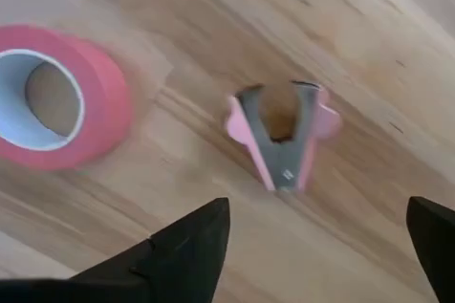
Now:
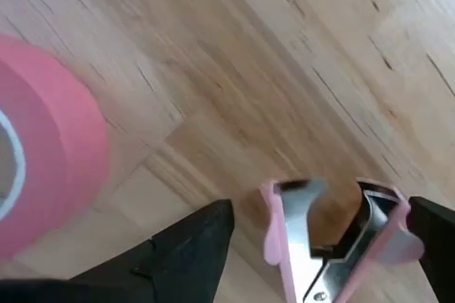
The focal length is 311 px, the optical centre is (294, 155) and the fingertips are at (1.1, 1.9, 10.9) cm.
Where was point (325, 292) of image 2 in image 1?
[289, 169]
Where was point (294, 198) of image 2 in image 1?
[248, 99]
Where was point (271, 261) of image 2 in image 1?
[238, 139]
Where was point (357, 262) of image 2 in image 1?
[303, 139]
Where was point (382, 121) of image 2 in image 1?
[309, 44]
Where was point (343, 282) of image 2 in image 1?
[300, 159]
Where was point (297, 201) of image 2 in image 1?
[250, 100]
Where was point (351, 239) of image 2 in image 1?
[294, 123]
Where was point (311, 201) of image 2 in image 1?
[259, 98]
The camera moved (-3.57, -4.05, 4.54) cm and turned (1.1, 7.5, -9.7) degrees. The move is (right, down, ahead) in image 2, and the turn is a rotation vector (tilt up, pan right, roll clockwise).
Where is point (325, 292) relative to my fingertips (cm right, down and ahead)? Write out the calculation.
Same point in image 1: (289, 169)
Lens distortion: small
Corrected for the turn = (289, 169) rotated by (-1.1, -7.5, 9.7) degrees = (245, 171)
Disparity in y = 171 - 292 = -121 px
Pixels from centre = 171 - 155 = 16 px
Depth = (focal length × move down - pixels from centre × move ahead) / disparity = (311 × (-4.05) - 16 × 4.54) / (-121) = (-1259.55 - 72.64) / (-121) = -1332.19 / (-121) = 11.0 cm
Right of the camera = (x - centre x) × depth / focal length = (325 - 294) × 11.0 / 311 = 1.1 cm
Down from the camera = (y - centre y) × depth / focal length = (292 - 155) × 11.0 / 311 = 4.8 cm
From the fingertips = (right, down, depth) - fingertips = (1.1, 4.8, 11.0) - (1.1, 1.9, 10.9) = (0.0, 2.9, 0.1) cm
Between the fingers? no
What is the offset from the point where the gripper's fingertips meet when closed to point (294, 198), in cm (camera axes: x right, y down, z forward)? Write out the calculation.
Same point in image 1: (248, 99)
Lens distortion: small
Corrected for the turn = (248, 99) rotated by (-1.1, -7.5, 9.7) degrees = (216, 93)
Disparity in y = 93 - 198 = -105 px
Pixels from centre = 93 - 155 = -62 px
Depth = (focal length × move down - pixels from centre × move ahead) / disparity = (311 × (-4.05) - (-62) × 4.54) / (-105) = (-1259.55 - (-281.48)) / (-105) = -978.07 / (-105) = 9.3 cm
Right of the camera = (x - centre x) × depth / focal length = (294 - 294) × 9.3 / 311 = 0.0 cm
Down from the camera = (y - centre y) × depth / focal length = (198 - 155) × 9.3 / 311 = 1.3 cm
From the fingertips = (right, down, depth) - fingertips = (0.0, 1.3, 9.3) - (1.1, 1.9, 10.9) = (-1.1, -0.6, -1.6) cm
Between the fingers? maybe
